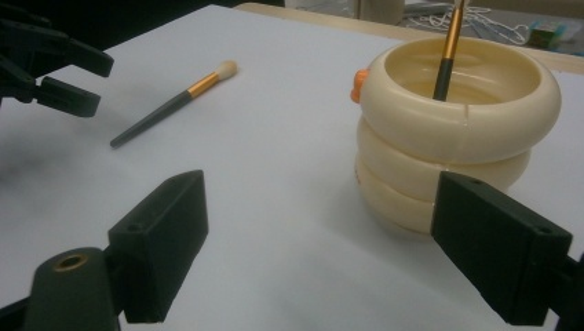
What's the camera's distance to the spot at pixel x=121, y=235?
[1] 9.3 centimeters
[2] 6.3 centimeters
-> [2]
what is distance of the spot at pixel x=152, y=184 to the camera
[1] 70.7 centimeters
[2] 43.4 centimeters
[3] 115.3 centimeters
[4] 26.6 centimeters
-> [4]
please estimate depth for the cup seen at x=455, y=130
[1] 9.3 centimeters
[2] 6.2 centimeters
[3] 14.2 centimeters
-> [3]
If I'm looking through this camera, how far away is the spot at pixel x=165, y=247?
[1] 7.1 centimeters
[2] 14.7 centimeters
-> [1]
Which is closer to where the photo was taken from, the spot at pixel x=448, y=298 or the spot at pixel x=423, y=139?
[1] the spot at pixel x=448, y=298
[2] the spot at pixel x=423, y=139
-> [2]
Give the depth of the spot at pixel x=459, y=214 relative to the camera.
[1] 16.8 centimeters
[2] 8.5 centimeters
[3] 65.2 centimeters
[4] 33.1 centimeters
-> [2]
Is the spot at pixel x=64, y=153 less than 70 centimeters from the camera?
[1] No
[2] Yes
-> [2]
